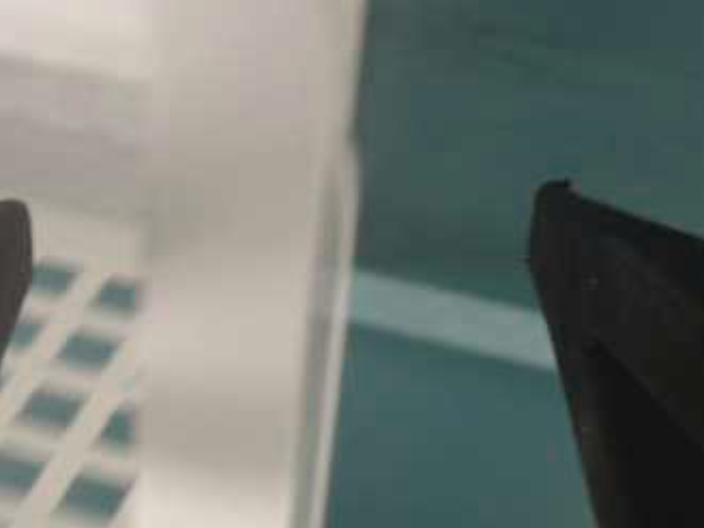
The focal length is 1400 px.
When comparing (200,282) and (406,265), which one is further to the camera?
(406,265)

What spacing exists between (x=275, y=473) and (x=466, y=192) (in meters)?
0.125

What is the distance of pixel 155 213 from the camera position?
131mm

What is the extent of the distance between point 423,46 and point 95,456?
0.092 metres

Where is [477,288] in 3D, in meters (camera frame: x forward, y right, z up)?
(0.273, 0.024, -0.005)

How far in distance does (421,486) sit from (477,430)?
0.069 feet

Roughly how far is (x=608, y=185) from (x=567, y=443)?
62 millimetres

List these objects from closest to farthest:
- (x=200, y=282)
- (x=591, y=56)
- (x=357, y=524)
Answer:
1. (x=200, y=282)
2. (x=591, y=56)
3. (x=357, y=524)

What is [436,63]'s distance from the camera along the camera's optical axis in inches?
9.81

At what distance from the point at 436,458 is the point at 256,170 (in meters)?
0.183

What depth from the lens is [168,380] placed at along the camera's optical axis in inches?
5.63

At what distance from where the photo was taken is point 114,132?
0.889 feet

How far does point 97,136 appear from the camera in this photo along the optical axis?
10.71 inches

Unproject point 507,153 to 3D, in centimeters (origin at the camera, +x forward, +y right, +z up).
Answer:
(25.5, 2.8, 2.0)

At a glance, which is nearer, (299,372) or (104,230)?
(299,372)

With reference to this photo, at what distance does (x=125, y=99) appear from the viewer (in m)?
0.267

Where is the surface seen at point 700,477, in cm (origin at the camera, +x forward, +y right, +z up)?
(13.5, 3.3, -2.0)

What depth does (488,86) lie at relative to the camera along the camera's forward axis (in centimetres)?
24.9

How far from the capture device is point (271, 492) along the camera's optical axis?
0.483 ft

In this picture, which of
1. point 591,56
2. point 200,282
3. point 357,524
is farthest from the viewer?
point 357,524

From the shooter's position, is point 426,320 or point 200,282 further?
point 426,320

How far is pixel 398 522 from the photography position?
1.025 feet
